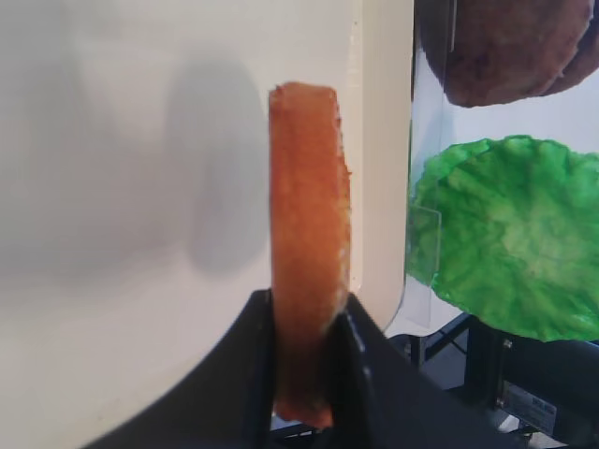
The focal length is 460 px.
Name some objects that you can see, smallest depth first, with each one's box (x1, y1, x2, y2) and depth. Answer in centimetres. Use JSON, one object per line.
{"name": "white tray", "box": [0, 0, 413, 449], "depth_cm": 17.7}
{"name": "brown toy patty", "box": [419, 0, 594, 107], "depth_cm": 20.1}
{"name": "green toy lettuce", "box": [407, 136, 599, 340], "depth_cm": 26.1}

